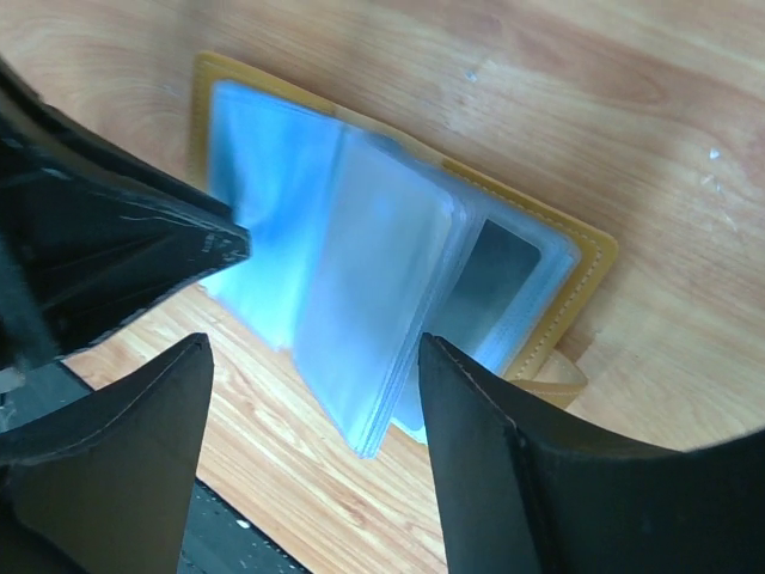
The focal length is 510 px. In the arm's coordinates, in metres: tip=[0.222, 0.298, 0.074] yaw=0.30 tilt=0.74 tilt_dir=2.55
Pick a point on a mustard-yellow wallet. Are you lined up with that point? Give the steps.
Mustard-yellow wallet: pixel (405, 250)
Where the gripper would land if lowered vertically: (347, 308)
Error right in the picture ≈ 0.023 m
Error up in the picture ≈ 0.025 m
Picture right, in the arm's axes = (cos(yaw), sin(yaw)) = (cos(0.30), sin(0.30)) = (0.955, 0.296)
Picture up, in the arm's axes = (-sin(yaw), cos(yaw)) = (-0.296, 0.955)
Move = error right × picture right + error up × picture up = 0.023 × (0.955, 0.296) + 0.025 × (-0.296, 0.955) = (0.015, 0.031) m
Target = tip + move = (0.222, 0.298) + (0.015, 0.031) = (0.237, 0.329) m
Distance to move = √(0.015² + 0.031²) = 0.034 m
Lined up (within 0.02 m)? 0.034 ≥ 0.02, so no
